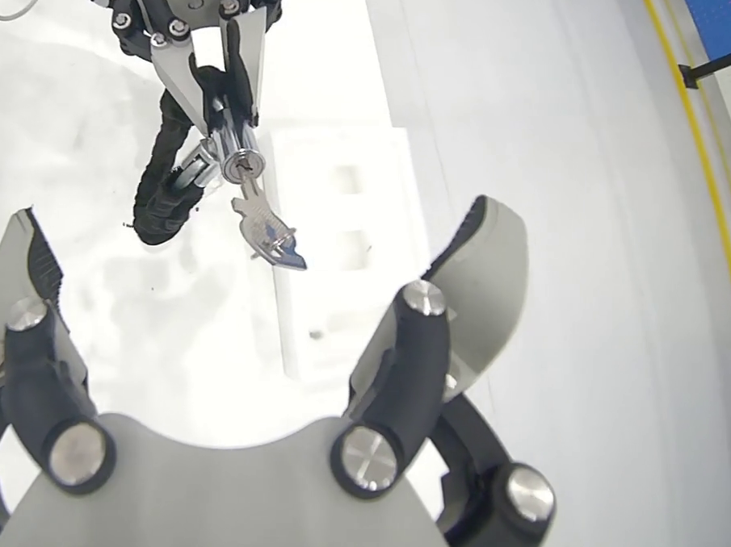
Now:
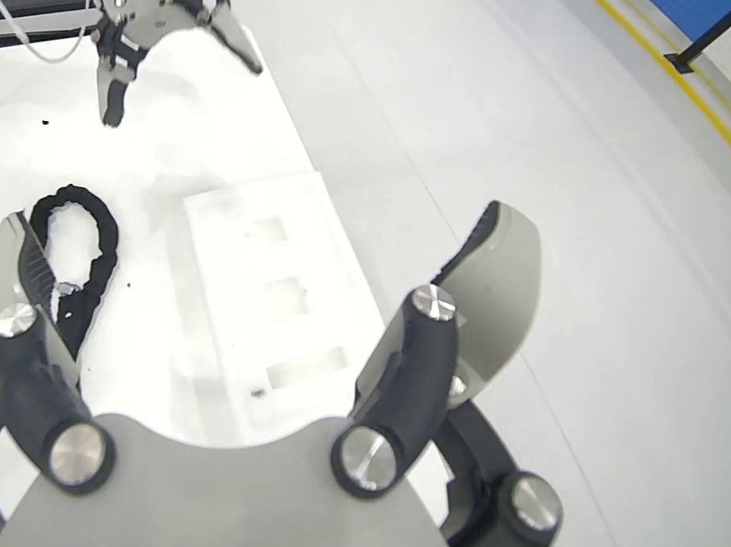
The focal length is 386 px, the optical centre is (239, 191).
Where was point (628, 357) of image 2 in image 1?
[558, 328]
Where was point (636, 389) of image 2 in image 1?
[556, 355]
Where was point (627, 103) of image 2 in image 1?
[632, 103]
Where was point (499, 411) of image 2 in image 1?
hidden
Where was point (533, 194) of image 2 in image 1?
[526, 170]
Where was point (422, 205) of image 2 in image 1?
[428, 158]
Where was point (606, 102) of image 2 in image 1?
[615, 97]
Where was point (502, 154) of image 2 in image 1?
[511, 125]
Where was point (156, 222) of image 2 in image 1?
hidden
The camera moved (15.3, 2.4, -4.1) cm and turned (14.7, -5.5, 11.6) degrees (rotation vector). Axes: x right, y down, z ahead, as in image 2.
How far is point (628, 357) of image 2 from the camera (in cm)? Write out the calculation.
Match in image 1: (558, 328)
Lens distortion: too large to triangulate
Depth by eye ≈ 110.0 cm
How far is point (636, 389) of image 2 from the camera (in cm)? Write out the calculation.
Match in image 1: (556, 355)
Lens distortion: too large to triangulate
Depth by eye ≈ 105.2 cm
